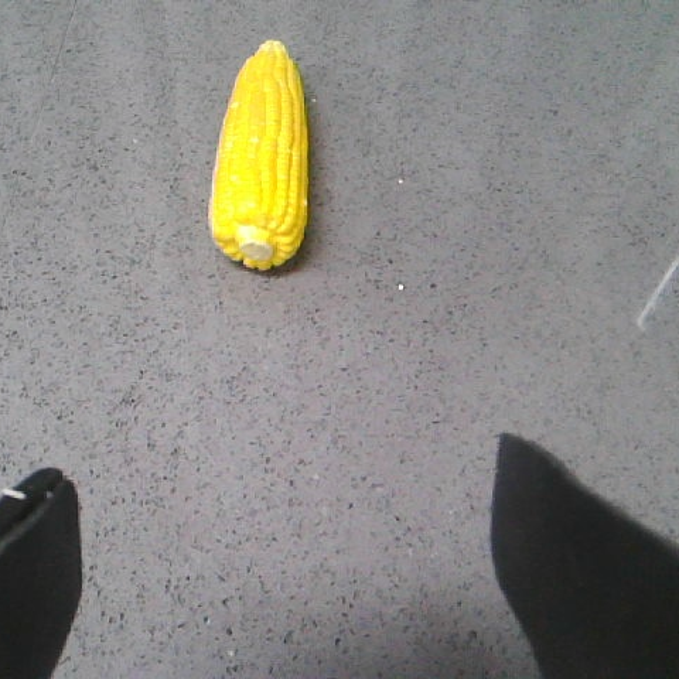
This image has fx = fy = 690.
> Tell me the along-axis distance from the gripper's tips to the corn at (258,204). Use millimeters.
247 millimeters
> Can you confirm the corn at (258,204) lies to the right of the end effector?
no
